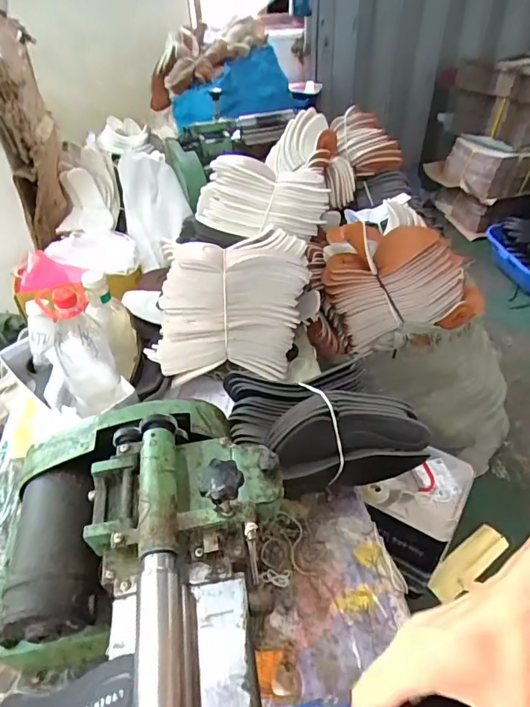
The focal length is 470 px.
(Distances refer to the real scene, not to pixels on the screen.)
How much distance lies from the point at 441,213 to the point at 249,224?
5.719 ft

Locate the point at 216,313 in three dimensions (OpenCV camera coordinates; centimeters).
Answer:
(-8.5, -7.0, 82.7)

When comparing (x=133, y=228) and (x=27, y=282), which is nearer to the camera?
(x=27, y=282)

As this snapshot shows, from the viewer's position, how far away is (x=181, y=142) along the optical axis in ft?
4.003

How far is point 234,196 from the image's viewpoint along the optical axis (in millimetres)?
954

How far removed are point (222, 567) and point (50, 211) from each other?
109.9cm

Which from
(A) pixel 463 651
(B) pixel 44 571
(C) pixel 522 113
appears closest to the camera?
(A) pixel 463 651

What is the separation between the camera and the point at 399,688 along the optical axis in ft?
0.873

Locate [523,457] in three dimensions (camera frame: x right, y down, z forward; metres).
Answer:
(0.840, 0.339, 1.523)

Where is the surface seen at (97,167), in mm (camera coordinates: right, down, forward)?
(-399, -443, 1117)

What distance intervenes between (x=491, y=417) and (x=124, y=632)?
4.022ft

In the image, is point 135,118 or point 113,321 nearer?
point 113,321

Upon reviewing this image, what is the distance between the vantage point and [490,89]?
6.805ft

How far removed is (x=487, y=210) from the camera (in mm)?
2339

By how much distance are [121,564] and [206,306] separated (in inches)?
18.71

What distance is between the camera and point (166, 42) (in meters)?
1.872

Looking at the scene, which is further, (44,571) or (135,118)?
(135,118)

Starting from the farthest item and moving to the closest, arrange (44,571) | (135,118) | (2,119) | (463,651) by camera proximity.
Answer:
1. (135,118)
2. (2,119)
3. (44,571)
4. (463,651)

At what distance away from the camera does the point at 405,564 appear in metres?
1.160

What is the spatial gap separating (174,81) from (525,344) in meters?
1.826

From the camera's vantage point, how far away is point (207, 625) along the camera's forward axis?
41.0 centimetres

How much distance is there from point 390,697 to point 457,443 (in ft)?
3.964

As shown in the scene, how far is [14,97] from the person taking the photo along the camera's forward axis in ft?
3.311
